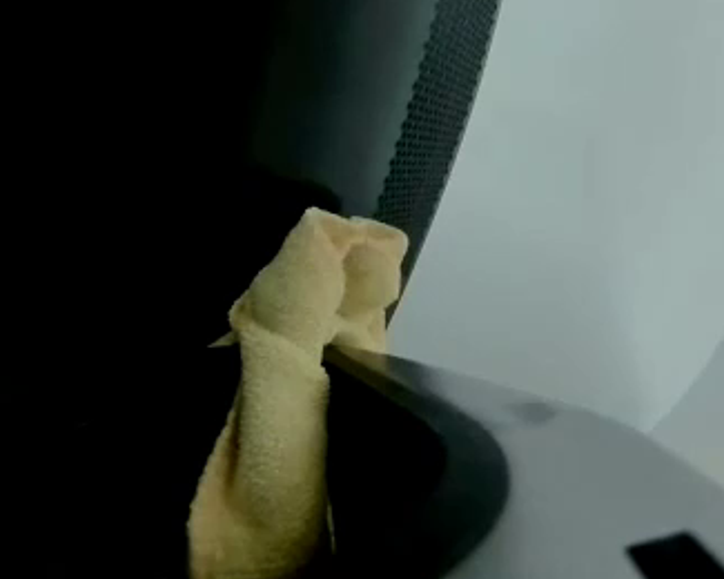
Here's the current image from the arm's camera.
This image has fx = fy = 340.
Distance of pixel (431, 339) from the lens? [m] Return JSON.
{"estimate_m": 0.550}
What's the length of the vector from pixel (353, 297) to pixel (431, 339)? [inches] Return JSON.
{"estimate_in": 17.8}
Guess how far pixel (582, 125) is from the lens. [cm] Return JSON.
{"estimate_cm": 35.1}
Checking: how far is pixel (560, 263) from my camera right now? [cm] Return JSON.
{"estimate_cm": 41.1}
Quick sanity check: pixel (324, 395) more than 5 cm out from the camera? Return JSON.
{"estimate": true}
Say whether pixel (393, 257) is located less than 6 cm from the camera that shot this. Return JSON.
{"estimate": false}
